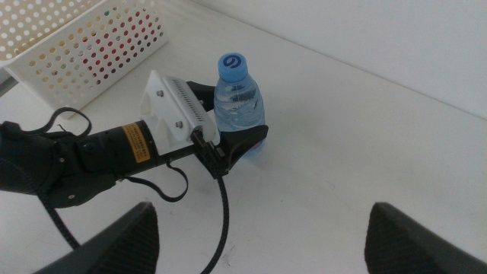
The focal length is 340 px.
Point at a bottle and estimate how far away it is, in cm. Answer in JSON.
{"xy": [240, 103], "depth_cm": 39.7}
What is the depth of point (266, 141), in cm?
50.2
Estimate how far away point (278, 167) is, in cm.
47.8
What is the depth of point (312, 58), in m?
0.59
